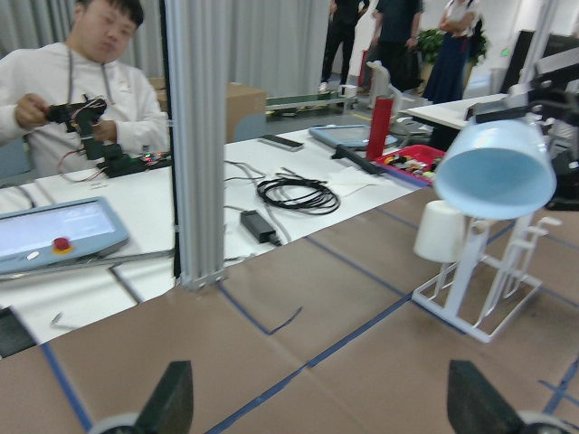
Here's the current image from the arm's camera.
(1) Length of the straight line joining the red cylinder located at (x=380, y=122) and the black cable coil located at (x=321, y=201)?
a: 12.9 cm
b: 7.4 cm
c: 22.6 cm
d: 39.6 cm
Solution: d
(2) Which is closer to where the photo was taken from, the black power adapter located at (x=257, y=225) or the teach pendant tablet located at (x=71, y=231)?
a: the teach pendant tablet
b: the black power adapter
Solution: a
